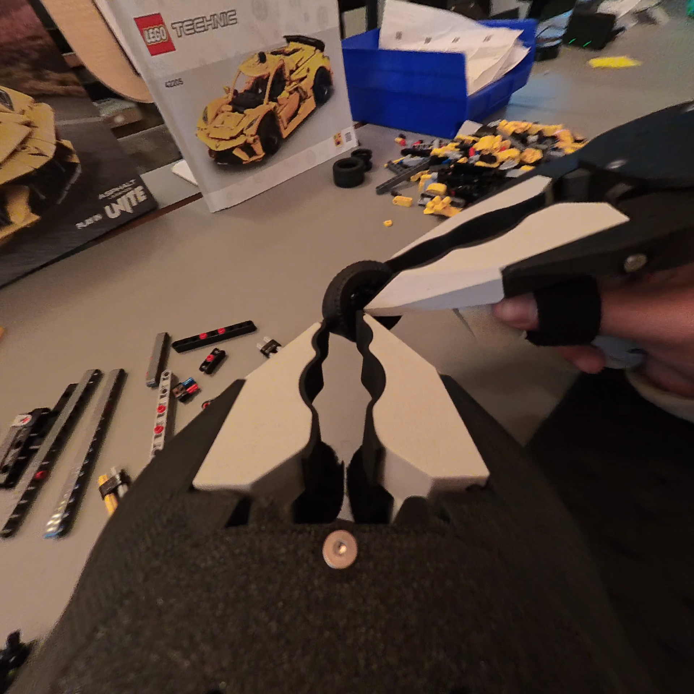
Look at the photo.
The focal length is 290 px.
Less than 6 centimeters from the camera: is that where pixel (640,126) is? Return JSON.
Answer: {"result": false}
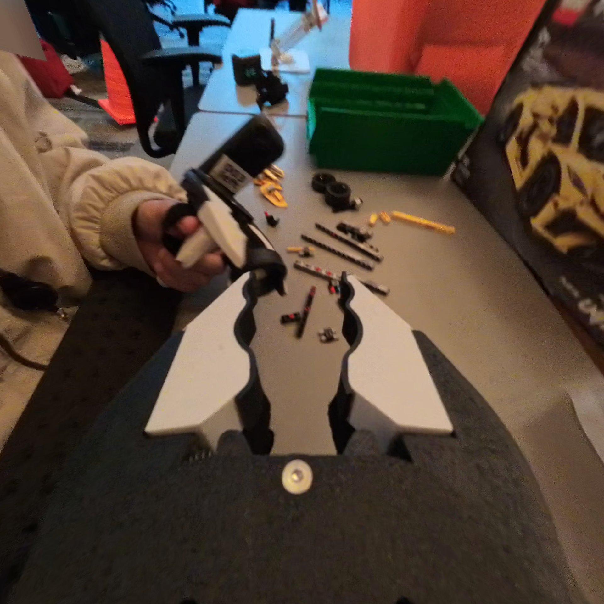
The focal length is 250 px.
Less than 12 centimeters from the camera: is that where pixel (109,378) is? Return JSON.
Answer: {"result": false}
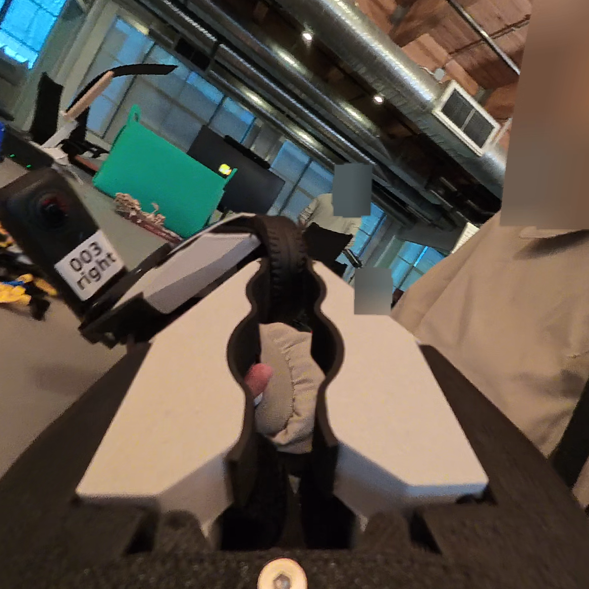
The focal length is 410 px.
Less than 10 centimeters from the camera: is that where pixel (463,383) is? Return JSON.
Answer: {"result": true}
